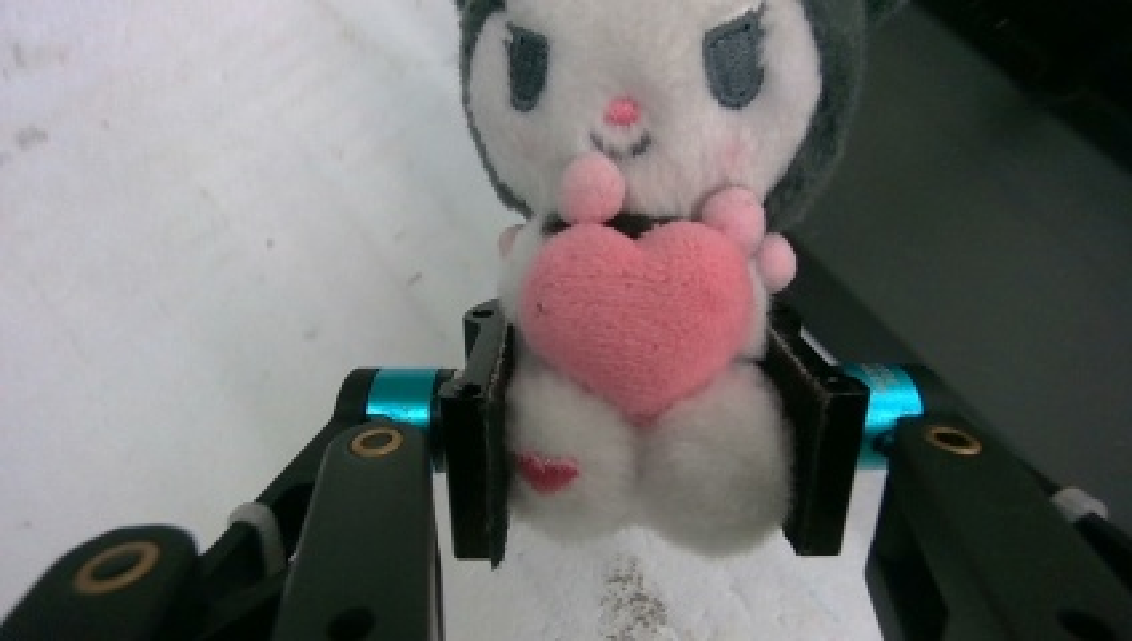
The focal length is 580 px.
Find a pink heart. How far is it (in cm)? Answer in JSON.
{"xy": [642, 268], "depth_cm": 7.4}
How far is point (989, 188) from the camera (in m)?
0.197
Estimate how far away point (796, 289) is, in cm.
16.5
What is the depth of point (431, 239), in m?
0.177
